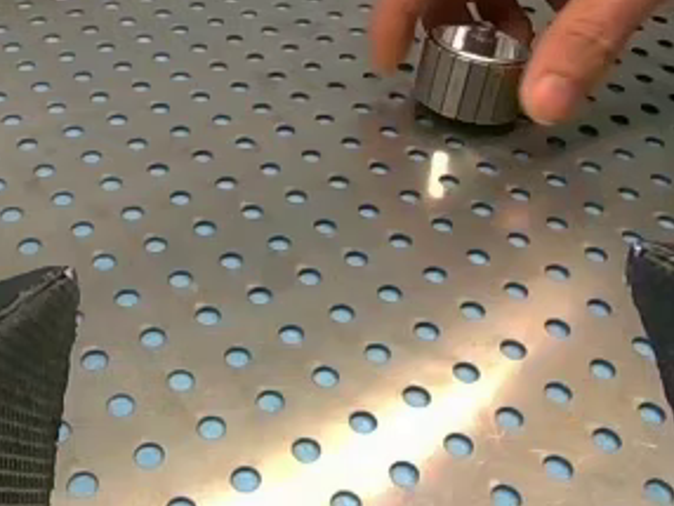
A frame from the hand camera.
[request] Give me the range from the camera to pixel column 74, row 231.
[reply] 0.251 metres.
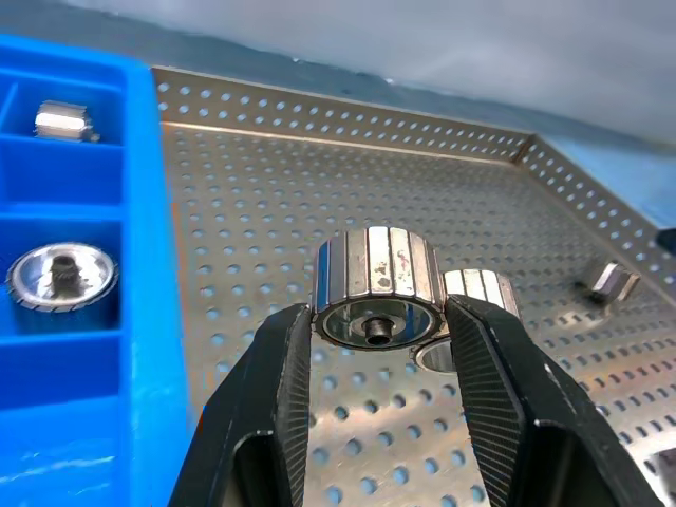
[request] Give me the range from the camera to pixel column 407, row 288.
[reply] 0.103 metres.
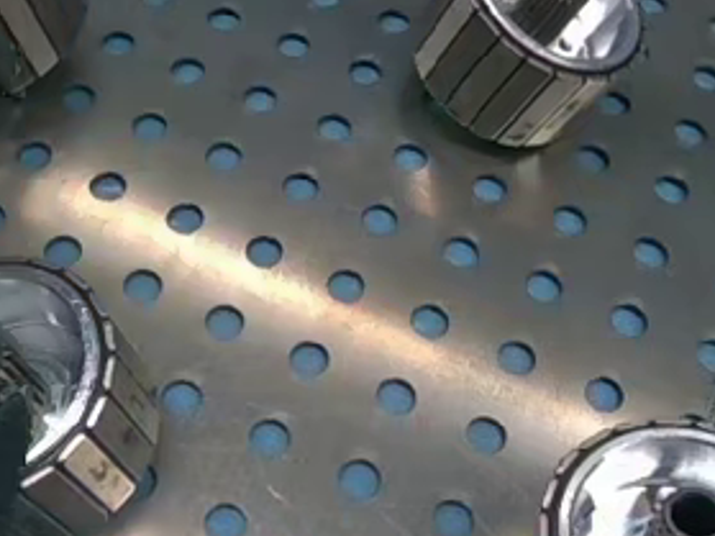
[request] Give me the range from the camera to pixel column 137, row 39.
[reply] 0.203 metres.
